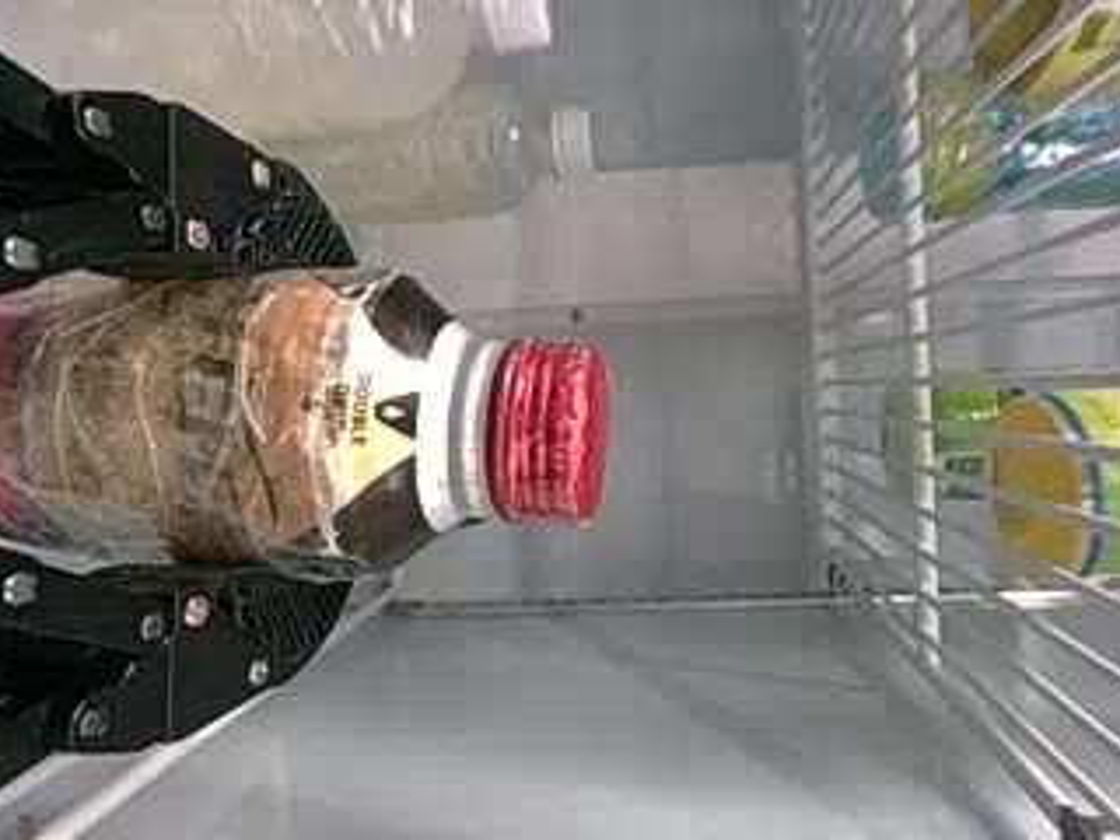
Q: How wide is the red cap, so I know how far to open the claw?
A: 0.9 in
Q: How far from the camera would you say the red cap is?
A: 5.8 in
